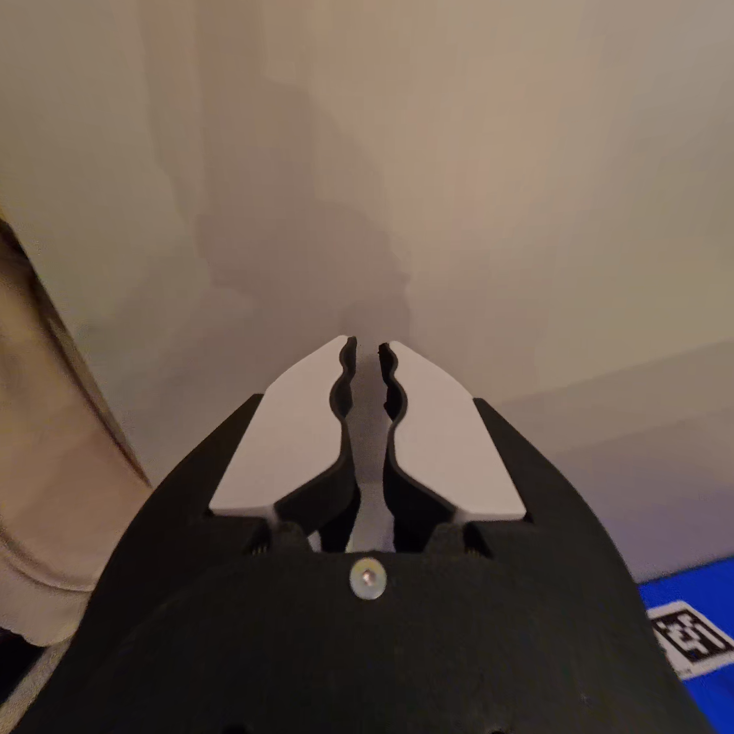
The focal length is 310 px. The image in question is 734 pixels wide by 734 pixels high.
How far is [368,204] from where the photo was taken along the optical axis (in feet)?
0.488

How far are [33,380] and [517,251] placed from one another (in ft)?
0.901

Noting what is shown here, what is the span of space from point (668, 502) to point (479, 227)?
0.188 m

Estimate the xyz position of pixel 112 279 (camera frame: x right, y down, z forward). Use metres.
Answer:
(-0.121, -0.041, 0.146)

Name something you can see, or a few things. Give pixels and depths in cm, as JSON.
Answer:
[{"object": "black-and-white marker tag", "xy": [691, 639], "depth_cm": 14.5}, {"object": "blue bin", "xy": [711, 595], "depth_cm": 16.2}]

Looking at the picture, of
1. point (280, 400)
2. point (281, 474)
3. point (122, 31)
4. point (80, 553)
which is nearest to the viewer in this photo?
point (281, 474)

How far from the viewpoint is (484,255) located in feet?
0.506

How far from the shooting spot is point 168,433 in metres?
0.157

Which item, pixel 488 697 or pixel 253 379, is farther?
pixel 253 379

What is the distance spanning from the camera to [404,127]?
0.476 ft

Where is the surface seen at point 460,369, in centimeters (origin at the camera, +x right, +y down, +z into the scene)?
(4.9, 0.1, 16.1)

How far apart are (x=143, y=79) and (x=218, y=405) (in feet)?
0.493

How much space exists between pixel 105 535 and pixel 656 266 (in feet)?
1.174

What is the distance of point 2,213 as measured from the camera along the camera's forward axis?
192 mm

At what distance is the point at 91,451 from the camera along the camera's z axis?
18.5 centimetres

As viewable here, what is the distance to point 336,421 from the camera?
8.4 cm

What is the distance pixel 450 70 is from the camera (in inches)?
5.63

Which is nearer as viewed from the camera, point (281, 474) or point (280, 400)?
point (281, 474)
